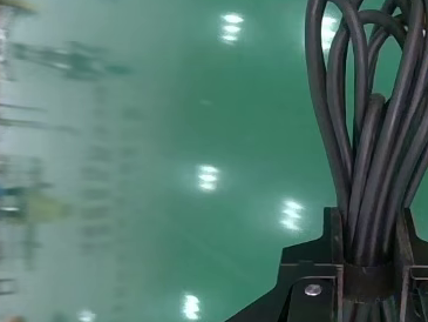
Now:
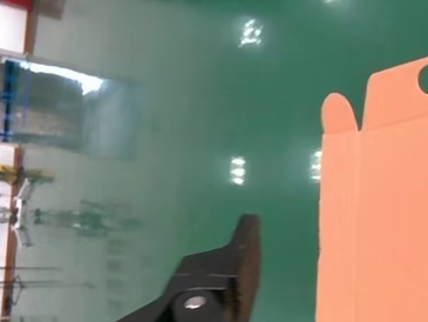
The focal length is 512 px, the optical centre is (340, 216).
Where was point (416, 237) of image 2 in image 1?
out of view
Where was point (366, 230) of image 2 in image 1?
out of view
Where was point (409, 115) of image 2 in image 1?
out of view
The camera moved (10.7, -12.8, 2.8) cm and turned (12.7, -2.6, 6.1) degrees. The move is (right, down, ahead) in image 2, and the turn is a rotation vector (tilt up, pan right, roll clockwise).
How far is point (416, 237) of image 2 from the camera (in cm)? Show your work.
In image 1: out of view, so can't triangulate
Depth ≈ 43.2 cm
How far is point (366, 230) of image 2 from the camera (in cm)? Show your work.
In image 1: out of view, so can't triangulate
Depth ≈ 47.8 cm
